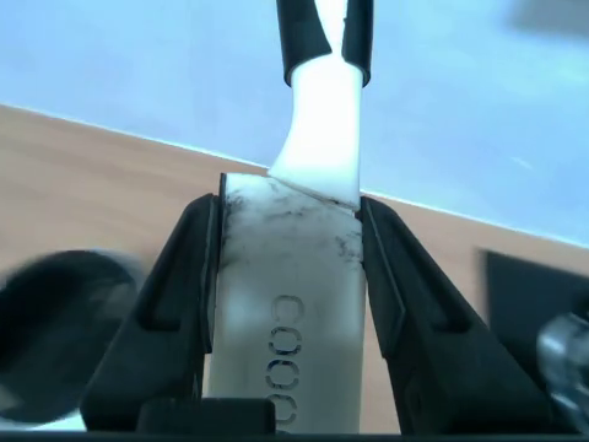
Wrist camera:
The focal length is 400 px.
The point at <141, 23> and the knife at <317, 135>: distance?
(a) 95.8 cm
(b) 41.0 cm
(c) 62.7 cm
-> c
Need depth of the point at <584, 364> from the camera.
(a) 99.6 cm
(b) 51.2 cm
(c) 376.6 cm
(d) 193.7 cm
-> b
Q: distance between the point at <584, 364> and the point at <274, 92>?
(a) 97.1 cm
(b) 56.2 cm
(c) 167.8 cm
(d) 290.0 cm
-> b
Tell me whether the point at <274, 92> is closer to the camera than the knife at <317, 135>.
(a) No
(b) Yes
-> a
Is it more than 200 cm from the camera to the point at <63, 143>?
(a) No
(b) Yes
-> a
